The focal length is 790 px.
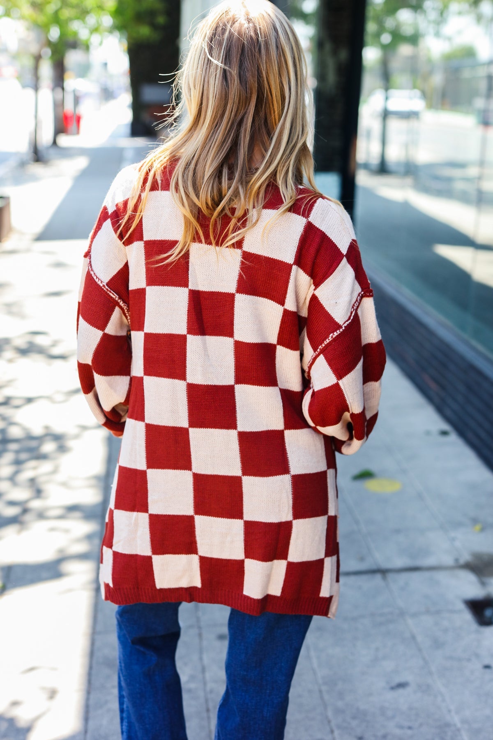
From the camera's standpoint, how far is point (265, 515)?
173 centimetres

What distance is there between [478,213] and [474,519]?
215 centimetres

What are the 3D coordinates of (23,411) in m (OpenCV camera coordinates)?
(-1.46, 0.27, 5.19)

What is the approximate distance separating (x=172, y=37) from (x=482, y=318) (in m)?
25.9

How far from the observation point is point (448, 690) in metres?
2.77

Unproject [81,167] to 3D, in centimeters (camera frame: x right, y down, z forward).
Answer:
(-376, -460, 1805)

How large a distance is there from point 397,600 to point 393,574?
0.62 ft

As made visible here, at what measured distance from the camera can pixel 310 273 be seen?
1.64 meters

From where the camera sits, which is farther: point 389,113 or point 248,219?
point 389,113

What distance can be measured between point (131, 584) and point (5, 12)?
689 inches

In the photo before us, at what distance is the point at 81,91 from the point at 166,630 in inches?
1809

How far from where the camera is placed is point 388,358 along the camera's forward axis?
20.7 ft

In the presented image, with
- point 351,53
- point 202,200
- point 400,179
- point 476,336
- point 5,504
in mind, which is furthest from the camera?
point 351,53

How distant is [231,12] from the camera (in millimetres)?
1622

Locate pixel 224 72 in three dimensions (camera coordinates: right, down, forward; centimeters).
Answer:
(-4, -59, 158)

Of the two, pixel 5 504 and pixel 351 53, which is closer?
pixel 5 504

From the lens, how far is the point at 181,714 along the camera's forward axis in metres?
2.07

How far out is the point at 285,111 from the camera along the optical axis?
1.58 meters

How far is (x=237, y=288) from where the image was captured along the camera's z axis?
166cm

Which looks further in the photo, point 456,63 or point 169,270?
point 456,63

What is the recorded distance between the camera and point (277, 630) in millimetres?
1825

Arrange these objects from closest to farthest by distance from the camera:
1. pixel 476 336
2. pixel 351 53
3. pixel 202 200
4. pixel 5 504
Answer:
pixel 202 200, pixel 5 504, pixel 476 336, pixel 351 53

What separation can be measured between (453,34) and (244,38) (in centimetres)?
475
